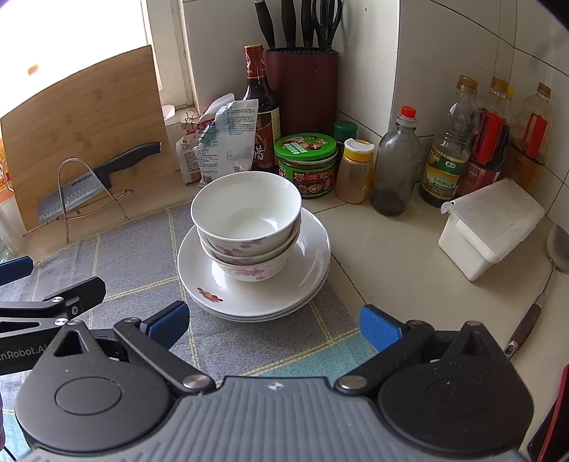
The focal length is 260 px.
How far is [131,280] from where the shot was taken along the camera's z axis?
33.4 cm

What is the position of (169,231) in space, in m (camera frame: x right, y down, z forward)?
(-0.167, -0.018, 0.398)

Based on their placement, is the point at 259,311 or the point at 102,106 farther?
the point at 102,106

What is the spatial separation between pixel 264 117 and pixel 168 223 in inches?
9.36

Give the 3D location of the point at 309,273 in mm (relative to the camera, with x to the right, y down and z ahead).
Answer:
(38, 33, 287)

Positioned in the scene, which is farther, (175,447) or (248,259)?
(248,259)

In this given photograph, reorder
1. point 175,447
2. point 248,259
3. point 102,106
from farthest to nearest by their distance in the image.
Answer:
point 102,106 → point 248,259 → point 175,447

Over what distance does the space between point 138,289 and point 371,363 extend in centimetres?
33.7

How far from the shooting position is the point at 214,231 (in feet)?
0.904

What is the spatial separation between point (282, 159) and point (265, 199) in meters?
0.142

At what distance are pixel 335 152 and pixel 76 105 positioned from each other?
468 mm

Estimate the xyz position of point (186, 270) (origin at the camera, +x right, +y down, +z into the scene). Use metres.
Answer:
(-0.101, 0.032, 0.291)

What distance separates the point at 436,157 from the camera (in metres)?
0.354

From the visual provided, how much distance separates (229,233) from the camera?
0.287m

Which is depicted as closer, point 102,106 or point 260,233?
point 260,233

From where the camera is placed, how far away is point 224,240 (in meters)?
0.229

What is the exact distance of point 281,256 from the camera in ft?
0.850

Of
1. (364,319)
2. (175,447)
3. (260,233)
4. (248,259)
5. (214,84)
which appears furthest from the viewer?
(214,84)

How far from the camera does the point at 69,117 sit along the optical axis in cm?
32.6

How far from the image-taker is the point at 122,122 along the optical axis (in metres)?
0.368

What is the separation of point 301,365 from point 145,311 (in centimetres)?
20.1

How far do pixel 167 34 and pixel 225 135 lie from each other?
30.2 centimetres

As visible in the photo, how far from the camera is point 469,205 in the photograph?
295 millimetres
